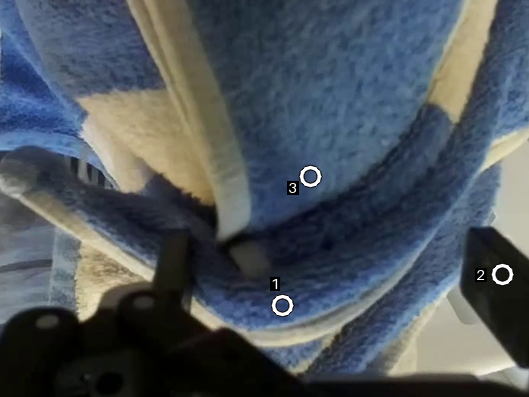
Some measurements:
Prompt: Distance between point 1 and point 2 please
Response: 2.2 inches

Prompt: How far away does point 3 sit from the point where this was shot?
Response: The depth is 5.2 inches.

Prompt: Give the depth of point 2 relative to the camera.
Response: Roughly 5.7 inches.

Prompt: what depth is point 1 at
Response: 5.6 inches from the camera.

